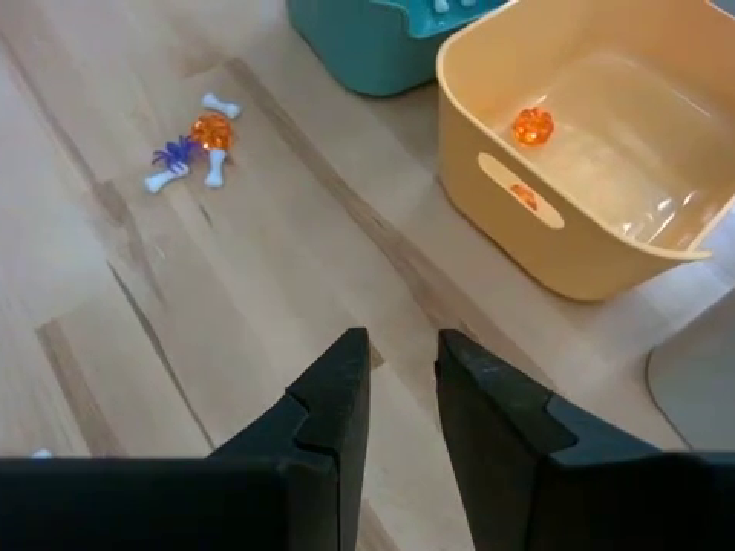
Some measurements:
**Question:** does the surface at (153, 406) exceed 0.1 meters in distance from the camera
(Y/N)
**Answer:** Y

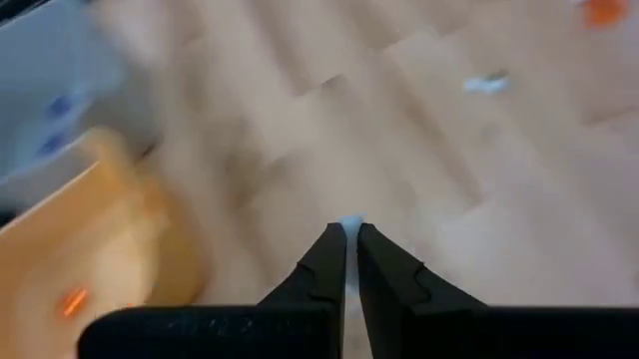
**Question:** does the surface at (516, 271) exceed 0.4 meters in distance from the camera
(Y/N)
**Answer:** N

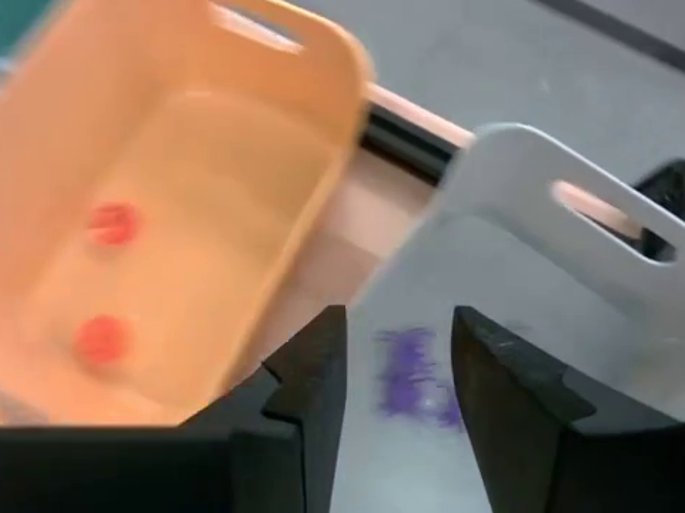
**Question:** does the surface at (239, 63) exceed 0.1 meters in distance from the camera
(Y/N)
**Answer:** Y

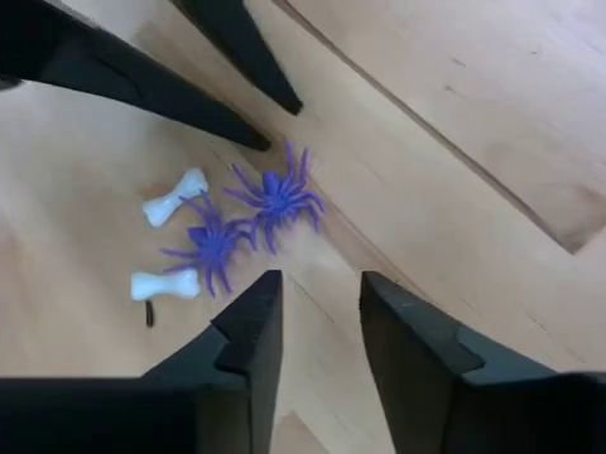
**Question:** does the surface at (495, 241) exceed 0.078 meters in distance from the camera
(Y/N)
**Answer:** Y

